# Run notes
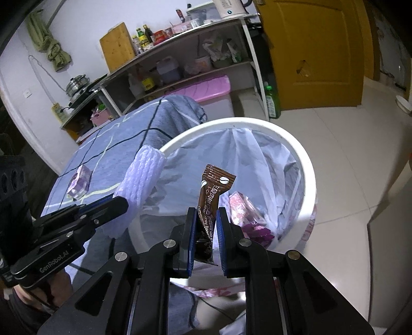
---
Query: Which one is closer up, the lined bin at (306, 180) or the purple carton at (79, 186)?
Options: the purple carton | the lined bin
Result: the lined bin
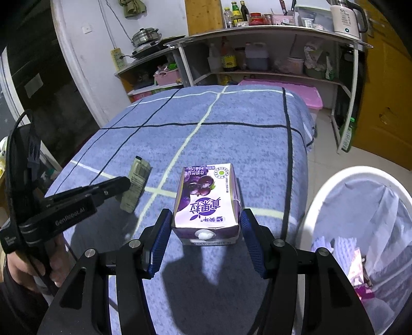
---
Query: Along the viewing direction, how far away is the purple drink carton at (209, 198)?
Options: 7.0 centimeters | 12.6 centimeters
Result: 12.6 centimeters
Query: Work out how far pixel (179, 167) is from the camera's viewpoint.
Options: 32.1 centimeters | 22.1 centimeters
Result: 22.1 centimeters
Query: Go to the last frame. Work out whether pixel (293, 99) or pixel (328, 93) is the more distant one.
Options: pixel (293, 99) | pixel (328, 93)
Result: pixel (328, 93)
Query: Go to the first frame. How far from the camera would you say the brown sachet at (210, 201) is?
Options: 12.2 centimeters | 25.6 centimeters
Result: 12.2 centimeters
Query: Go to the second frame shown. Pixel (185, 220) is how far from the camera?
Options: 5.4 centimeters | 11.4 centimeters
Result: 11.4 centimeters
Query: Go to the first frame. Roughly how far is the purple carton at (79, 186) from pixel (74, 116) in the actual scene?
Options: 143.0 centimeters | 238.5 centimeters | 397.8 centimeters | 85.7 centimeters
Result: 143.0 centimeters
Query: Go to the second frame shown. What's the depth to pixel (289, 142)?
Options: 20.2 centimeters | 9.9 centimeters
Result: 20.2 centimeters
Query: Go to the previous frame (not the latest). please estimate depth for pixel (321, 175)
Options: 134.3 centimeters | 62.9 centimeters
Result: 62.9 centimeters
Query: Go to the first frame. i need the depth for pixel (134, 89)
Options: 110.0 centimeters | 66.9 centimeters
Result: 110.0 centimeters
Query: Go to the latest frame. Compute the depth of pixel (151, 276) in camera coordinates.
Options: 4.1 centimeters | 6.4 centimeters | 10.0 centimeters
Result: 6.4 centimeters
